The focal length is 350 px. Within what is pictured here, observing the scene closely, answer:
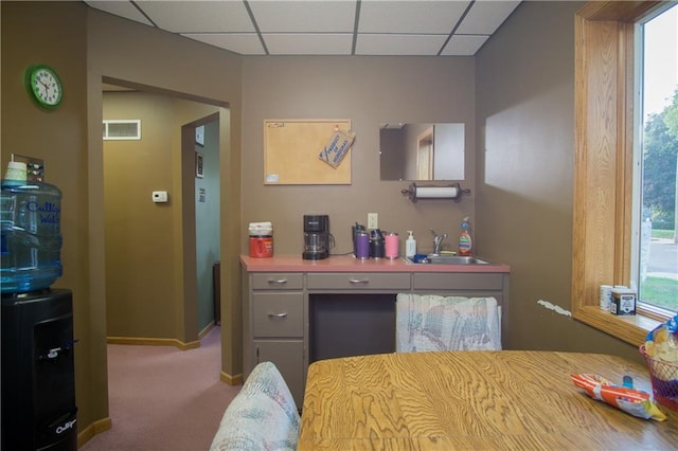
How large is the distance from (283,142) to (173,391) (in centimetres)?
204

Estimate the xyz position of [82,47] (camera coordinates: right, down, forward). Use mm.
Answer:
(-1489, -1034, 2023)

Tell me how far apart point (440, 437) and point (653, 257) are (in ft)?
4.07

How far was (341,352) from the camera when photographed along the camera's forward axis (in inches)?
108

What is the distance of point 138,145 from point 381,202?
8.01 feet

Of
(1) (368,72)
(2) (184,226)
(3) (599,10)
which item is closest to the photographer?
(3) (599,10)

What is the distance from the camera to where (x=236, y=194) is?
2.70 m

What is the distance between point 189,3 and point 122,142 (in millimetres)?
1914

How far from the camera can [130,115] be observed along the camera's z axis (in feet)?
11.1

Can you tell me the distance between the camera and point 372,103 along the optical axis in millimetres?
2713

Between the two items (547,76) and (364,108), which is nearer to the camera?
(547,76)

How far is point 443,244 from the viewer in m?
2.75

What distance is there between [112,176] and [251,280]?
2.18m

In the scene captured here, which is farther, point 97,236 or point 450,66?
point 450,66

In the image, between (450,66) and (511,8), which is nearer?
(511,8)

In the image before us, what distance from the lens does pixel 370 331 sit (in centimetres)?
272

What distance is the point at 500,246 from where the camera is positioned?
90.2 inches

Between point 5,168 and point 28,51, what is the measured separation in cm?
60

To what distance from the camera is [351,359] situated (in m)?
1.22

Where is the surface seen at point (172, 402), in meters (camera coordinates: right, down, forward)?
(-1.16, 1.23, 2.42)

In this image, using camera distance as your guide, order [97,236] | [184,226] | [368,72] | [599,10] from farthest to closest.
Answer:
1. [184,226]
2. [368,72]
3. [97,236]
4. [599,10]

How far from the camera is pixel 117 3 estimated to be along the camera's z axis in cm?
202

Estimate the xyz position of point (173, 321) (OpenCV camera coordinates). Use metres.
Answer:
(-1.62, 0.94, 3.42)
